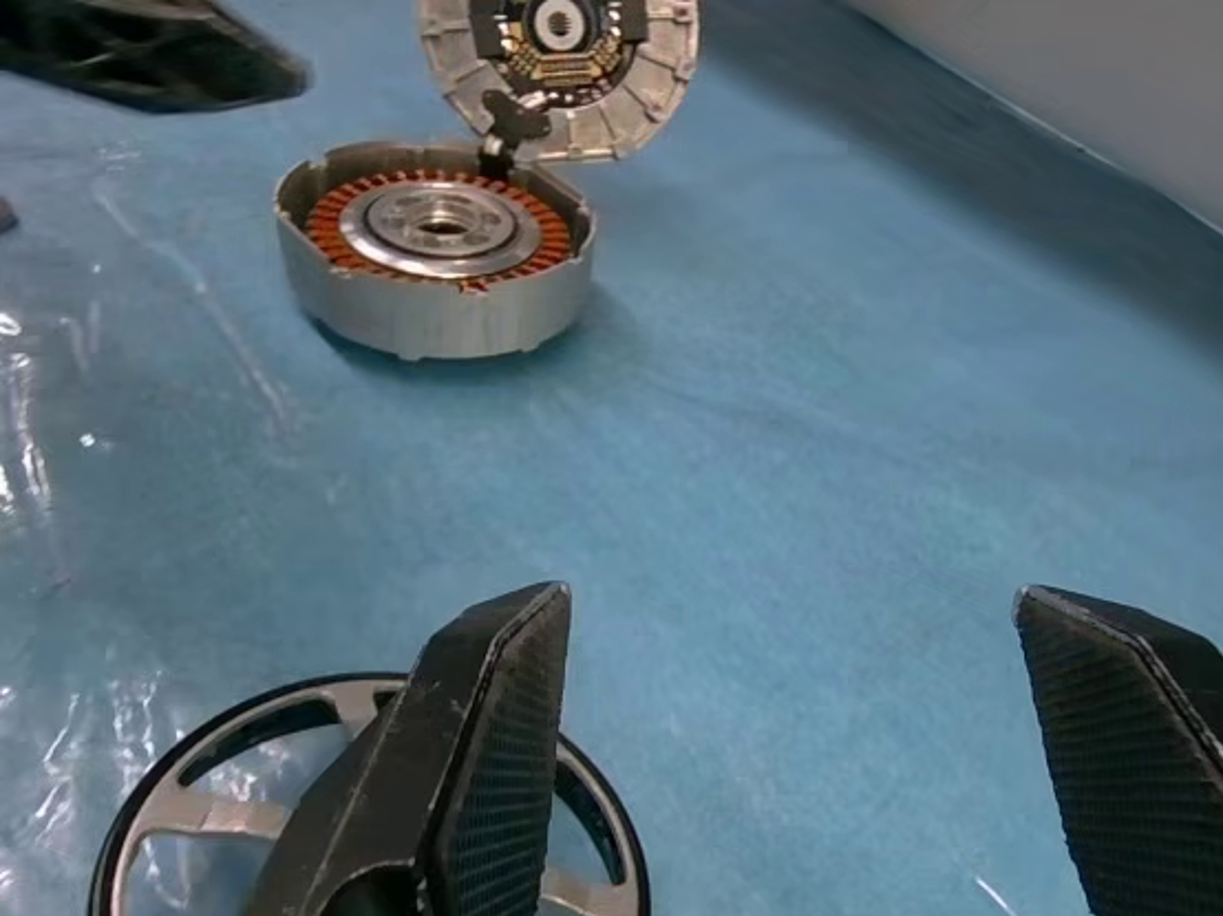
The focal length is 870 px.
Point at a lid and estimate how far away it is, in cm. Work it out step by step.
Location: (605, 67)
Opposite edges: (438, 80), (687, 80)
Size in the image = 687 − 438 = 249 px
True size ≈ 8.8 cm
Depth = focal length × true size / size in the image = 870 × 8.8 / 249 = 30.7 cm
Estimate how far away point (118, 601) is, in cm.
18.6
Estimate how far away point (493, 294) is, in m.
0.250
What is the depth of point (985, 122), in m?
0.517
